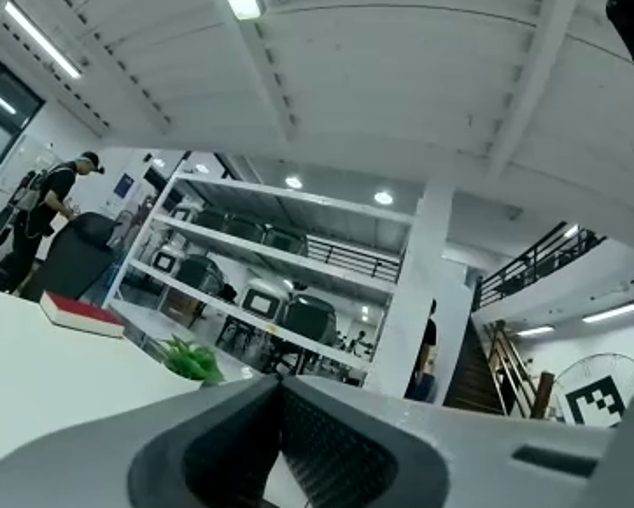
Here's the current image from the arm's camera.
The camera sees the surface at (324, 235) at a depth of 217 cm.
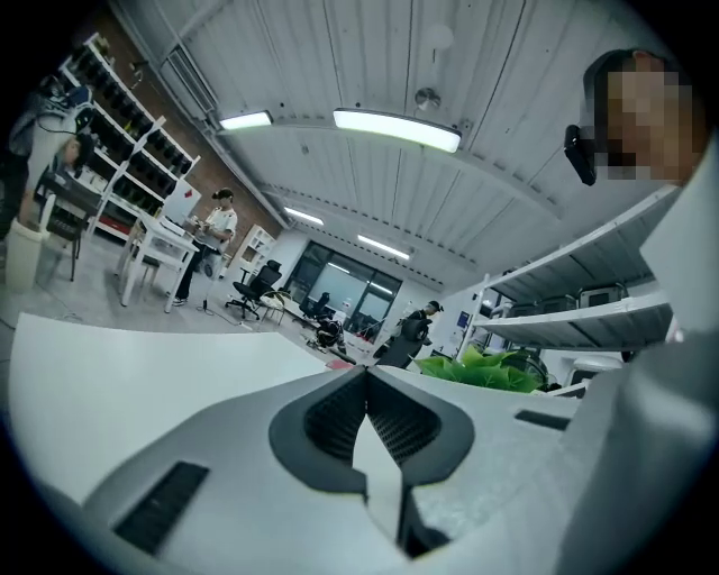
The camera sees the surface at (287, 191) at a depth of 363 cm.
